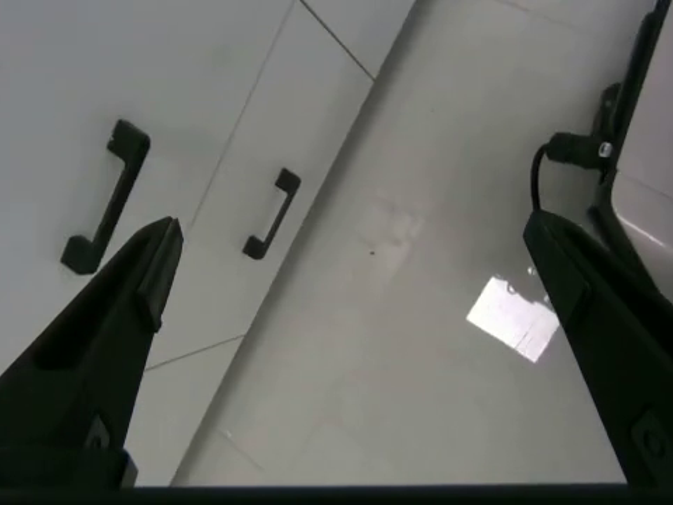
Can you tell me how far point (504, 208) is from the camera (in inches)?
23.52

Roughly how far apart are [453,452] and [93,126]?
59.5cm

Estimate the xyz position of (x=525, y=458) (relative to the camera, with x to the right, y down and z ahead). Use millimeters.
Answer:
(251, 274, 613)

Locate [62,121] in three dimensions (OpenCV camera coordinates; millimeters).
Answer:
(-144, -69, 237)

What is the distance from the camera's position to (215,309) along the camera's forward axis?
0.452 metres

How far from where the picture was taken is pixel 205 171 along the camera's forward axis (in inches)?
13.49

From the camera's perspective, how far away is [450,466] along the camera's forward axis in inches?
25.15

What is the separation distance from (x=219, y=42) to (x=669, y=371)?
0.968 ft

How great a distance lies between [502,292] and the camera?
1.992 feet

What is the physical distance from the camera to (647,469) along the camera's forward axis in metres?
0.087

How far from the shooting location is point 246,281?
47.0 centimetres

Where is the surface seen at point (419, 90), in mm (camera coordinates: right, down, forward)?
(112, -217, 623)

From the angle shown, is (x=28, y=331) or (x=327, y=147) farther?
(x=327, y=147)

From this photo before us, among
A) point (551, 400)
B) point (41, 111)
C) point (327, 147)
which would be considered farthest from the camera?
point (551, 400)

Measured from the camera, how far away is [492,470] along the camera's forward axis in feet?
2.051

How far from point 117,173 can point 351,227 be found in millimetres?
414

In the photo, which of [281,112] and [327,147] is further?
[327,147]

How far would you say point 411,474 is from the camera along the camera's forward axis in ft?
2.161

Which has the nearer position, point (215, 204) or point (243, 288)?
point (215, 204)

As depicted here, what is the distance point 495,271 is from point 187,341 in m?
0.392

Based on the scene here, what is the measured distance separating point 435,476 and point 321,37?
1.935 feet

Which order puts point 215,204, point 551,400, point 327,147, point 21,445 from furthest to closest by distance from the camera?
point 551,400 → point 327,147 → point 215,204 → point 21,445

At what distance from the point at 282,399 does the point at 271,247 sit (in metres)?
0.336
